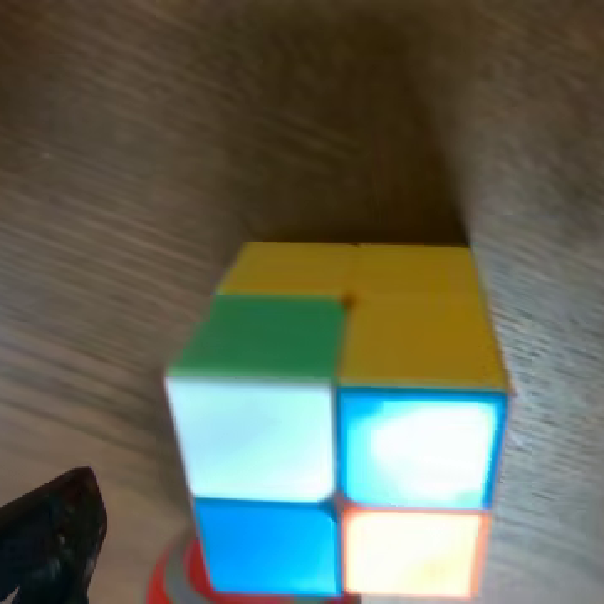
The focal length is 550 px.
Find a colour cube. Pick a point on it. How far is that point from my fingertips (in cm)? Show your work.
Where the fingertips would meet: at (364, 500), depth ~ 9.5 cm
Colour cube: at (339, 388), depth ~ 7.6 cm
Ahead = object depth - fingertip depth = 7.6 - 9.5 = -1.9 cm
Right of the fingertips ~ -0.3 cm
Down from the fingertips ~ -2.3 cm
Straight-line distance = sqrt(ahead**2 + right**2 + down**2) = sqrt((-1.9)**2 + (-0.3)**2 + (-2.3)**2) = 3.0 cm
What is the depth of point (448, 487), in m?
0.084
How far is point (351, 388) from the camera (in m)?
0.076
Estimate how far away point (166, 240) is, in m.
0.122
